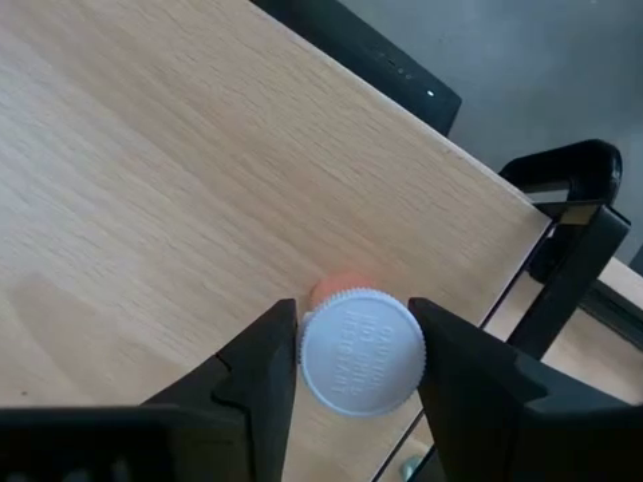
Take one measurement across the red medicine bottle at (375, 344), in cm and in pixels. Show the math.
Physical span ≈ 2.5 cm
Opposite edges: (300, 344), (425, 344)
Span in pixels = 425 - 300 = 125 px
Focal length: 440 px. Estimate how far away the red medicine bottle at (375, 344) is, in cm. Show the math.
Distance = focal length · physical span / span in pixels = 440 · 2.5 / 125 = 8.8 cm
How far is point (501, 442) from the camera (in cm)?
6.3
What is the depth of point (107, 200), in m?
0.145
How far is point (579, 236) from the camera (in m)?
0.121
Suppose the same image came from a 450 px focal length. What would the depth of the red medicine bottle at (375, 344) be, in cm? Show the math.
Distance = focal length · physical span / span in pixels = 450 · 2.5 / 125 = 9.0 cm
